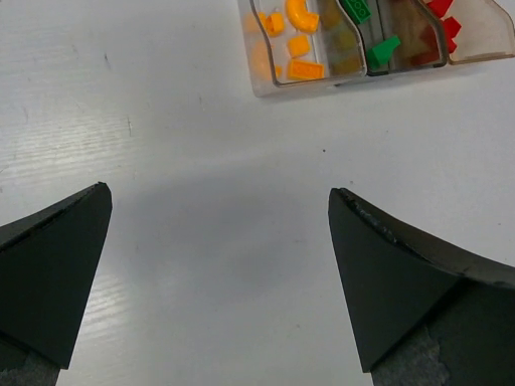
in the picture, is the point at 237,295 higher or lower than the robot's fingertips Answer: lower
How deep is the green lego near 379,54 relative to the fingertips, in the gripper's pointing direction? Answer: ~0.23 meters
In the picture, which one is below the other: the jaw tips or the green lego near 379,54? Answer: the jaw tips
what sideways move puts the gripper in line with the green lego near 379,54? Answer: right 0.14 meters
